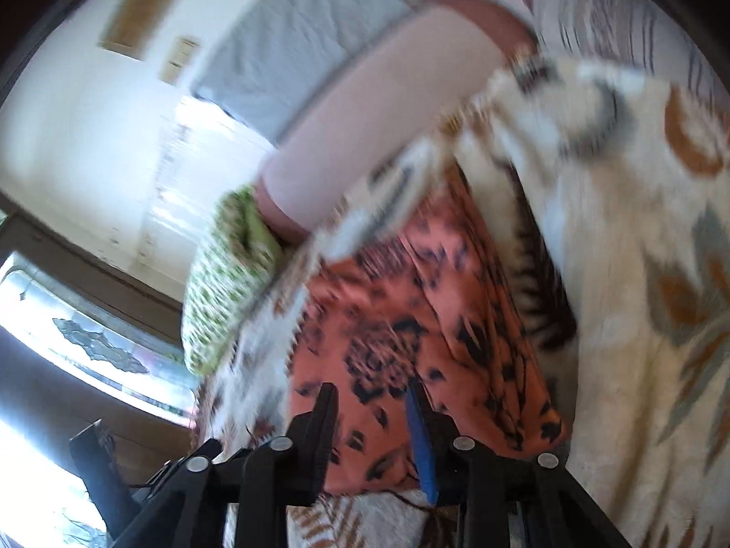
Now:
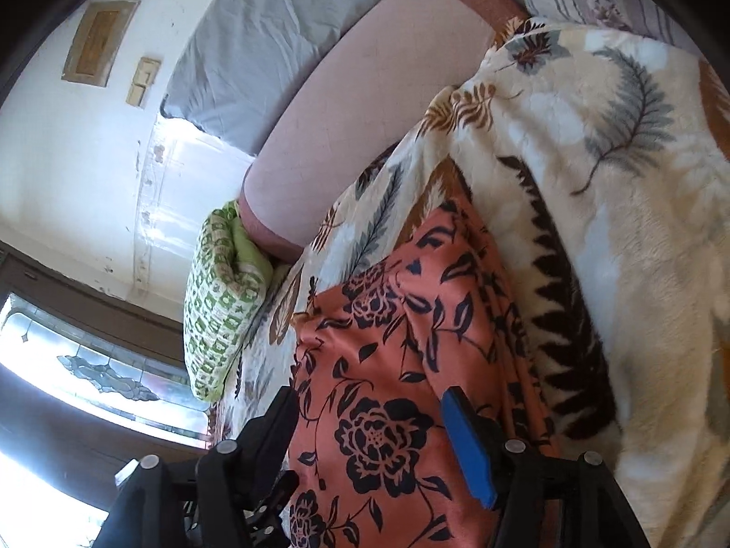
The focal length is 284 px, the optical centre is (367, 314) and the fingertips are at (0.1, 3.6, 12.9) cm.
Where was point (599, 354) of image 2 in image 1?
[561, 288]
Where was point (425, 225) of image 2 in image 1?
[431, 207]
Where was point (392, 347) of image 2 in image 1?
[401, 294]
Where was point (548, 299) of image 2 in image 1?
[522, 258]
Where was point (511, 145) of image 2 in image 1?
[504, 152]
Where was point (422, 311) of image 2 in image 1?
[427, 259]
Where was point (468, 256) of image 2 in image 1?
[466, 225]
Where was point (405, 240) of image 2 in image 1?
[411, 222]
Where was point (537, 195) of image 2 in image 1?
[520, 188]
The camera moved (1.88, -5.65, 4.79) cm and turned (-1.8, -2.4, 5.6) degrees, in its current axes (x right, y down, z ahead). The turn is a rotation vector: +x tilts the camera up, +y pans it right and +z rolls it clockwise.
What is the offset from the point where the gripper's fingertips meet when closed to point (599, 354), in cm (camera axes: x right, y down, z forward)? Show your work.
Match in image 1: (561, 288)
Lens distortion: too large to triangulate
Estimated depth ≈ 11.2 cm
Right of the camera ≈ 12.3 cm
Down from the camera ≈ 2.1 cm
From the fingertips = (right, down, depth) - fingertips = (12.3, 2.1, 11.2) - (0.1, 3.6, 12.9) = (12.2, -1.5, -1.7) cm
Between the fingers? no
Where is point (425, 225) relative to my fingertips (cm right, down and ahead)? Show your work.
Match in image 1: (431, 207)
Lens distortion: too large to triangulate
Estimated depth ≈ 22.9 cm
Right of the camera ≈ 4.9 cm
Down from the camera ≈ -7.6 cm
From the fingertips = (right, down, depth) - fingertips = (4.9, -7.6, 22.9) - (0.1, 3.6, 12.9) = (4.8, -11.2, 10.0) cm
Between the fingers? no
